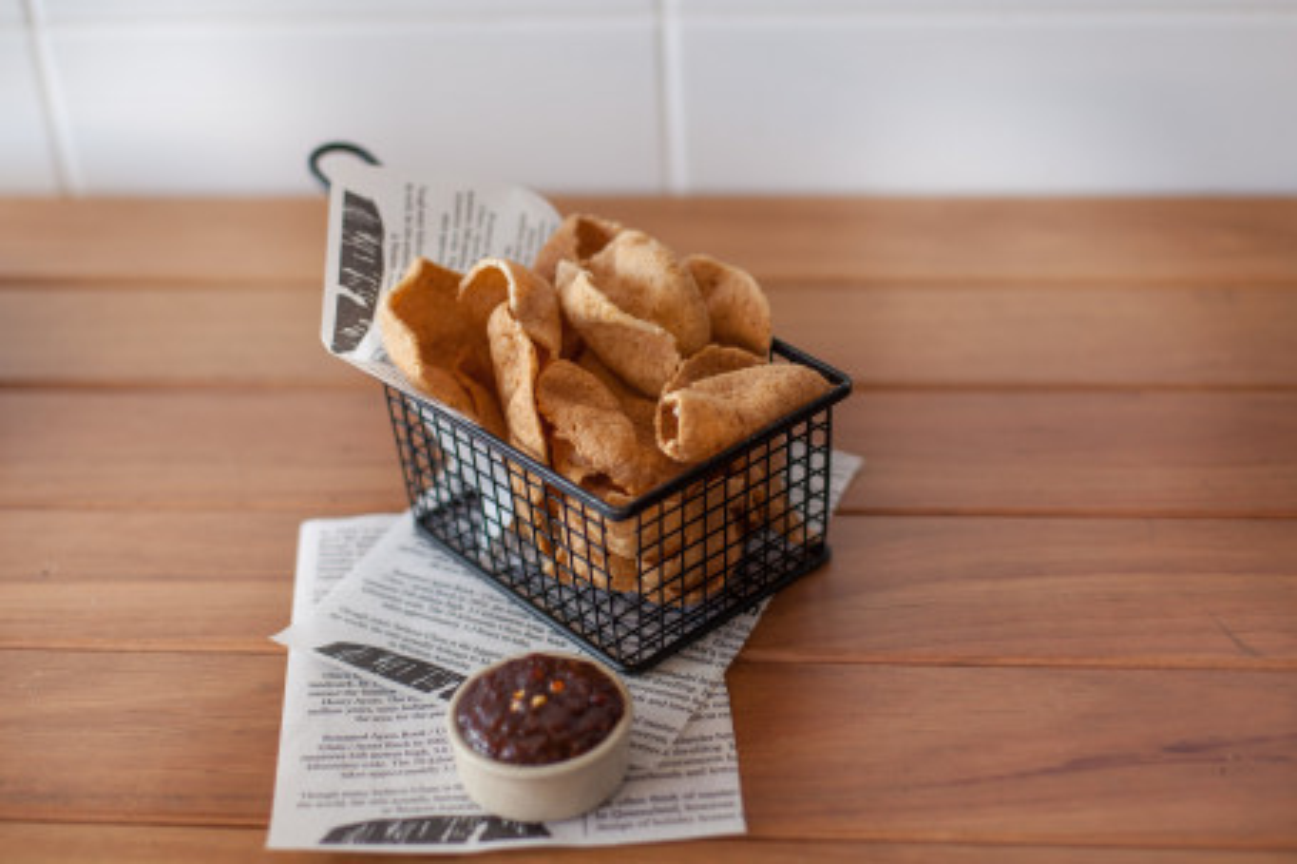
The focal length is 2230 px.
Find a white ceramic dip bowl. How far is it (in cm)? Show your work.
Pixel: (548, 777)
Opposite edges: (454, 754), (628, 742)
Apparent span = √((628 - 454)² + (754 - 742)²) = 174 px
Physical span ≈ 6.3 cm
Distance = focal length · physical span / apparent span = 2230 · 6.3 / 174 = 80.7 cm
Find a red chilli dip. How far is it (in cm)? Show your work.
Pixel: (540, 708)
Opposite edges: (457, 720), (619, 700)
Apparent span = √((619 - 457)² + (720 - 700)²) = 163 px
Physical span ≈ 6.0 cm
Distance = focal length · physical span / apparent span = 2230 · 6.0 / 163 = 82.1 cm
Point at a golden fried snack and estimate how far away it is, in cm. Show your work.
Pixel: (440, 343)
Opposite edges: (403, 278), (497, 434)
Apparent span = √((497 - 403)² + (434 - 278)²) = 182 px
Physical span ≈ 7.4 cm
Distance = focal length · physical span / apparent span = 2230 · 7.4 / 182 = 90.7 cm
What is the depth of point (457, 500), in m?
0.968
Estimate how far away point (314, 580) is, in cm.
95.0
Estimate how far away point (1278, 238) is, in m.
1.209
